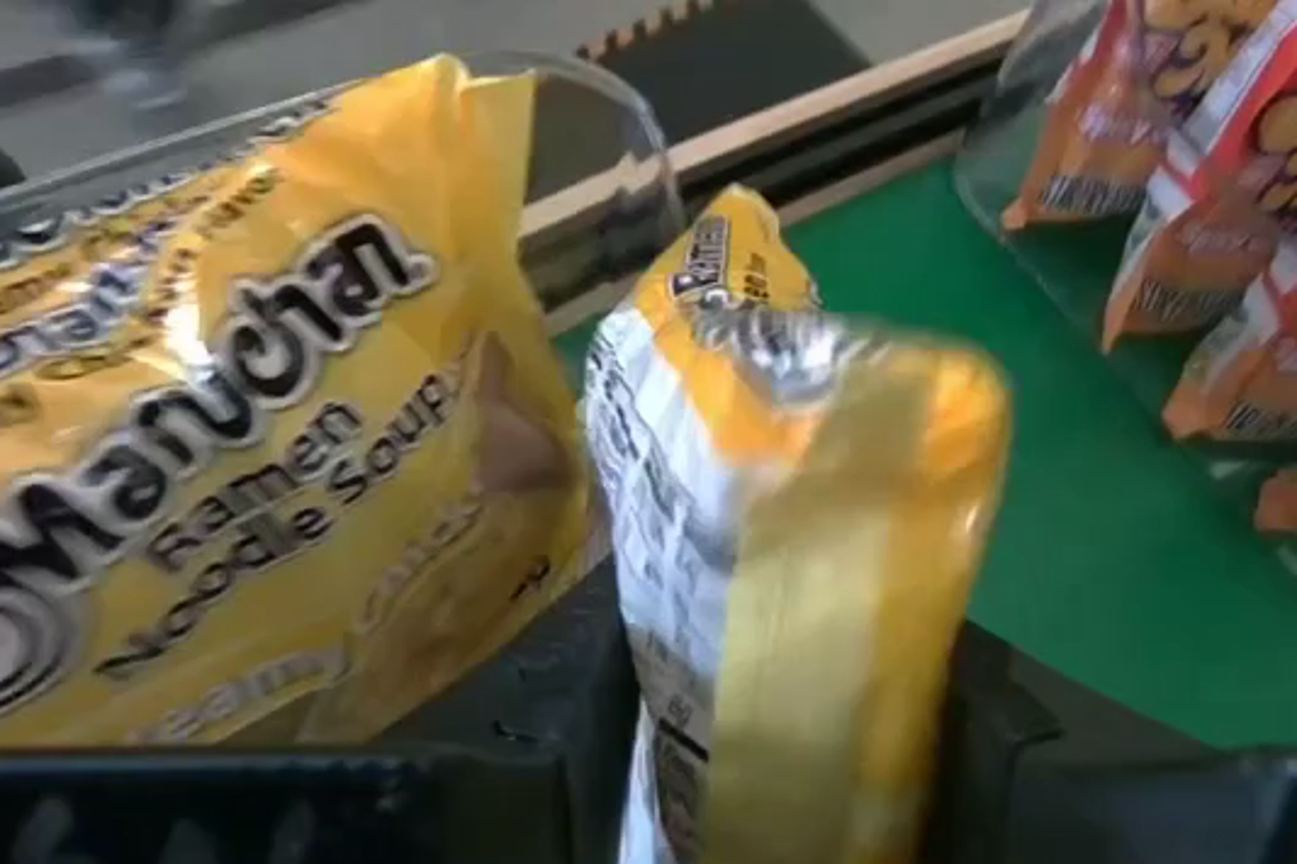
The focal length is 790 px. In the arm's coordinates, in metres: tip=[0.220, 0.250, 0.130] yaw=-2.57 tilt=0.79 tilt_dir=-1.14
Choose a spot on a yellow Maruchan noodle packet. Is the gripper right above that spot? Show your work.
Yellow Maruchan noodle packet: pixel (796, 436)
Going straight down, the gripper lands at: (734, 582)
Error right in the picture ≈ -0.006 m, after correcting for the viewing angle (in raw pixels, the point is right of the landing spot)
Error up in the picture ≈ 0.000 m
Picture right, in the arm's axes = (cos(yaw), sin(yaw)) = (cos(-2.57), sin(-2.57)) = (-0.841, -0.541)
Picture up, in the arm's axes = (-sin(yaw), cos(yaw)) = (0.541, -0.841)
Move = error right × picture right + error up × picture up = -0.006 × (-0.841, -0.541) + 0.000 × (0.541, -0.841) = (0.005, 0.003) m
Target = tip + move = (0.220, 0.250) + (0.005, 0.003) = (0.225, 0.253) m
Distance to move = √(0.005² + 0.003²) = 0.006 m
Lined up (within 0.02 m)? 0.006 < 0.02, so yes
